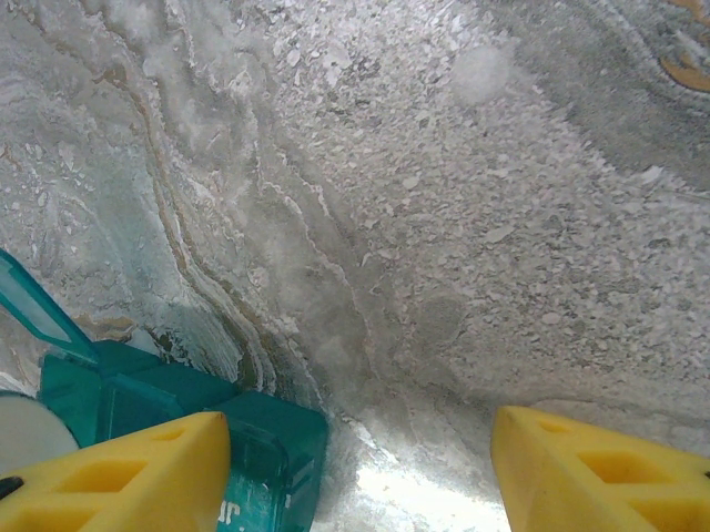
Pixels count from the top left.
1. Which side should I shove the raised teal lid near (33, 311) from, right or left, so it slides out of the frame across the more distant side edge?
(A) left
(B) right
(A) left
2. Which side edge, left or right, would the raised teal lid near (33, 311) leave the frame through if it took the longest horizontal path out?
(A) right
(B) left
(A) right
